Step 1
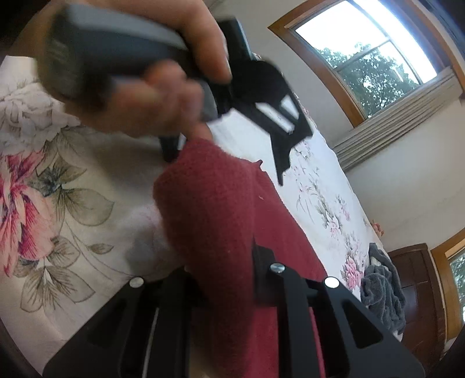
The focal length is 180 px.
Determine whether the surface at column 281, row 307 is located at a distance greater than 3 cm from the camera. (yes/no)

Yes

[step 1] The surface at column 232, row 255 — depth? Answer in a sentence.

Measured from the camera, the surface at column 232, row 255 is 7.1 cm away.

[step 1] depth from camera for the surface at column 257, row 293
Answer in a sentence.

The surface at column 257, row 293 has a depth from the camera of 7.2 cm.

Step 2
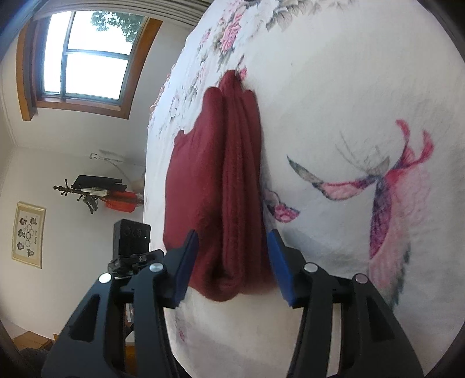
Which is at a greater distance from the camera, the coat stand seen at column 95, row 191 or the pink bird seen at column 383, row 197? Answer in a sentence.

Comparing the pink bird seen at column 383, row 197 and the coat stand seen at column 95, row 191, the more distant object is the coat stand.

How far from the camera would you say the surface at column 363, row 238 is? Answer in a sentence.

From the lens, the surface at column 363, row 238 is about 8.0 cm away.

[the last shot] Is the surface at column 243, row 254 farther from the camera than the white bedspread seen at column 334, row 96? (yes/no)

Yes

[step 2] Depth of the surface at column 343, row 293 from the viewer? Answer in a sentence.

Seen from the camera, the surface at column 343, row 293 lies at a depth of 6.2 cm.

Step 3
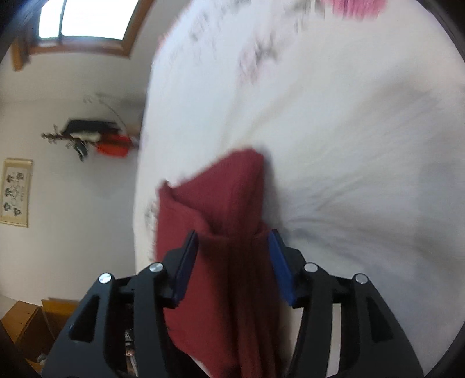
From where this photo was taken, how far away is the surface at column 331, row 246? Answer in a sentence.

Measured from the camera, the surface at column 331, row 246 is 12.0 cm away.

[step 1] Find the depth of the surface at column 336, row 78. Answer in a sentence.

The distance between the lens and the surface at column 336, row 78 is 126.3 cm.

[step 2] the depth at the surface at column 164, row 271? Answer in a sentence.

The camera is separated from the surface at column 164, row 271 by 7.6 cm.

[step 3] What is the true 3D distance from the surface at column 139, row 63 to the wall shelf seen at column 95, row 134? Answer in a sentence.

Going straight from the surface at column 139, row 63 to the wall shelf seen at column 95, row 134 covers 98.1 cm.

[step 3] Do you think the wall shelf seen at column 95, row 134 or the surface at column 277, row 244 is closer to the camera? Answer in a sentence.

For the wall shelf seen at column 95, row 134 versus the surface at column 277, row 244, closer to the camera is the surface at column 277, row 244.

